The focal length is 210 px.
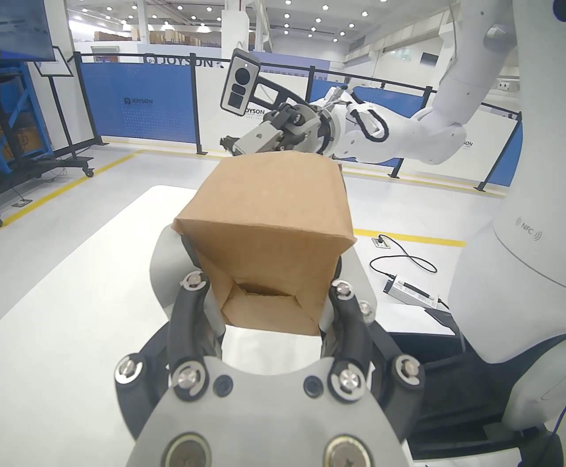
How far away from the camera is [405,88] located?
2.583 m

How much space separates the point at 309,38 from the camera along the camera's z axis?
14.936ft

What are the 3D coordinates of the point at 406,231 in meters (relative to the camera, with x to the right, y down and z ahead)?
(1.228, -0.059, 1.877)

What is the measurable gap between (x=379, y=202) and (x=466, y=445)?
85.40 inches

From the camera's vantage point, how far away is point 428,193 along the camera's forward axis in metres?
2.667

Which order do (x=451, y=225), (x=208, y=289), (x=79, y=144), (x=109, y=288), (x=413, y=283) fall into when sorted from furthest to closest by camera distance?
(x=79, y=144)
(x=451, y=225)
(x=413, y=283)
(x=109, y=288)
(x=208, y=289)

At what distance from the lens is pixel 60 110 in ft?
7.234

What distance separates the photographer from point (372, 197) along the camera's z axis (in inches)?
95.59

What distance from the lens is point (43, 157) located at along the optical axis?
2057 mm

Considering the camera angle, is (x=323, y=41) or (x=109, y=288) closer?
(x=109, y=288)

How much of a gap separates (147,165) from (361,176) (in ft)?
9.295

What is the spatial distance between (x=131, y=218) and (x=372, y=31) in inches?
247.77

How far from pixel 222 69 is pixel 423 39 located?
394.6 cm

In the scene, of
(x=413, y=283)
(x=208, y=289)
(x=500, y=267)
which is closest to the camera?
(x=208, y=289)

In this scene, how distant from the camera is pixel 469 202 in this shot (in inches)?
100.21

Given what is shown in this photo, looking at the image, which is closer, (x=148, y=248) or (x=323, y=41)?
(x=148, y=248)

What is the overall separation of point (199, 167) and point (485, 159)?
13.269 ft

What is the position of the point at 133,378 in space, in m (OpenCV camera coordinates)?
(-0.044, 0.045, 0.065)

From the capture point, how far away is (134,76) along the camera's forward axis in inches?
99.82

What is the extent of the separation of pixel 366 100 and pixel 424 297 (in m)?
2.552

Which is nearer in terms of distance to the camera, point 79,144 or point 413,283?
point 413,283

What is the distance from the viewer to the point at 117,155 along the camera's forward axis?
8.833 feet

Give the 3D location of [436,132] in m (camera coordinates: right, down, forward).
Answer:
(0.287, -0.182, 0.350)
